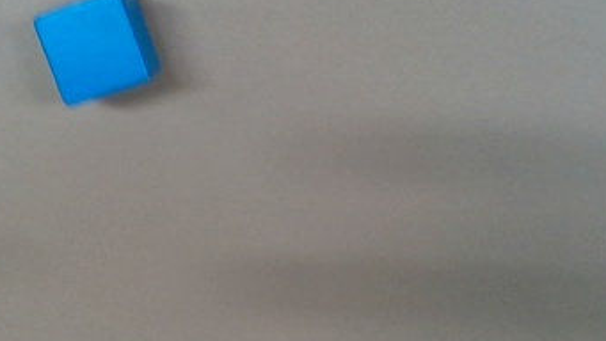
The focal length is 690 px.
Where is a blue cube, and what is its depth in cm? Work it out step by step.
Location: (95, 41)
Endpoints: (83, 1), (114, 94)
Span in pixels = sqrt((114 - 83)**2 + (94 - 1)**2) = 98 px
True span ~ 4.8 cm
Distance = focal length * true span / span in pixels = 690 * 4.8 / 98 = 33.8 cm
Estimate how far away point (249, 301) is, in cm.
43.7
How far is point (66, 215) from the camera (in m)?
0.429
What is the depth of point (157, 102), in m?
0.407
